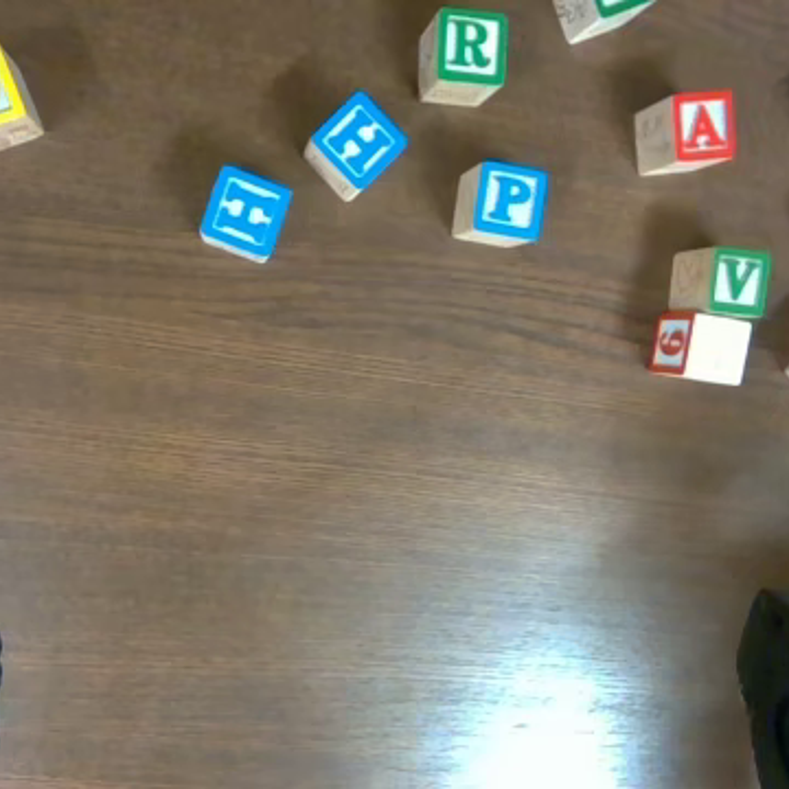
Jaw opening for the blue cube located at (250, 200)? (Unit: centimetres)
about 3 cm

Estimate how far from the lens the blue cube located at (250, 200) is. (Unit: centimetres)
about 29 cm

